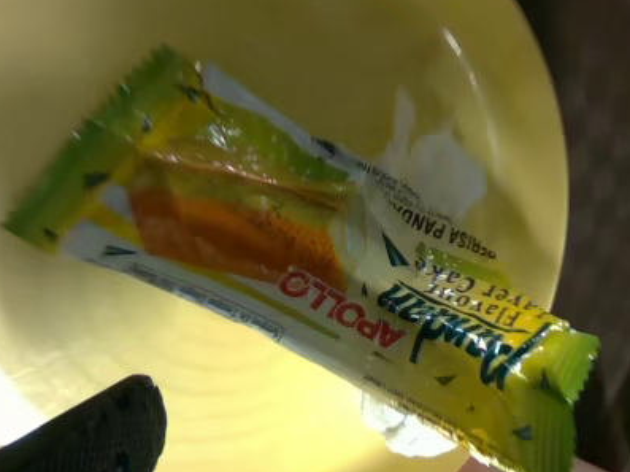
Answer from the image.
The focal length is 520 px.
From the image, estimate how long the green-and-yellow wrapper at 189,193 really is. Best guess, 5.1 inches.
How wide is the green-and-yellow wrapper at 189,193, for grasping purposes? Somewhere near 1.8 inches.
So how far away from us is the yellow plate at 338,16 in this picture? The yellow plate at 338,16 sits about 4.9 inches away.
Looking at this photo, what's the depth of the green-and-yellow wrapper at 189,193? 4.4 inches from the camera.
